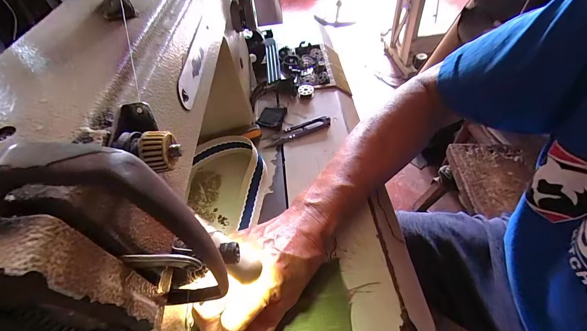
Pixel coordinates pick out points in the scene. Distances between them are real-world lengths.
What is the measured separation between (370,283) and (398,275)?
0.047 metres

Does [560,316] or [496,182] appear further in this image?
[496,182]

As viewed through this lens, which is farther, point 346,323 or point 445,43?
point 445,43

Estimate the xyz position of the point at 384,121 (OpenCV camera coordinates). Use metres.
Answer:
(0.103, -0.050, 0.319)

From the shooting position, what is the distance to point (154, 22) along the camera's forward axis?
0.161m

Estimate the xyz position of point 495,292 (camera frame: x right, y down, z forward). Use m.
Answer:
(0.278, 0.175, 0.385)

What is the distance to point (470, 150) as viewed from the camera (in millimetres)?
749

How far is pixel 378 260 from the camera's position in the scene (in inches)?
10.89

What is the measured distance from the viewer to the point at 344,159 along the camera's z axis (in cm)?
29.8

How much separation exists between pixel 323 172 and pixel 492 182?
584 millimetres

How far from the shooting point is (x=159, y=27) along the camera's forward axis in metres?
0.163

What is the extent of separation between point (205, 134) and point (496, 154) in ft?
2.432

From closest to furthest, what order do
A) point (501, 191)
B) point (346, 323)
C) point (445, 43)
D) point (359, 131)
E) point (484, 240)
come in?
point (346, 323) < point (359, 131) < point (484, 240) < point (501, 191) < point (445, 43)

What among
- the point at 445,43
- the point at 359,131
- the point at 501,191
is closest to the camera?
the point at 359,131

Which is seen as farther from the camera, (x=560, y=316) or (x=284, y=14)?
(x=284, y=14)

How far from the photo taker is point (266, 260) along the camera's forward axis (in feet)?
0.683

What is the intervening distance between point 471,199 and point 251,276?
25.99 inches

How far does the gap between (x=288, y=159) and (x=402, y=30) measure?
192.9cm

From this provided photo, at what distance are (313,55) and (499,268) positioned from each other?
1.478ft

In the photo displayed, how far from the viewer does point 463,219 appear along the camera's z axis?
464mm

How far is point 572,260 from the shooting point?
9.46 inches

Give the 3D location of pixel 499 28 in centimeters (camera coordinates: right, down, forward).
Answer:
(21.4, -14.2, 29.1)

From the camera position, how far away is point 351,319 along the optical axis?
0.798ft
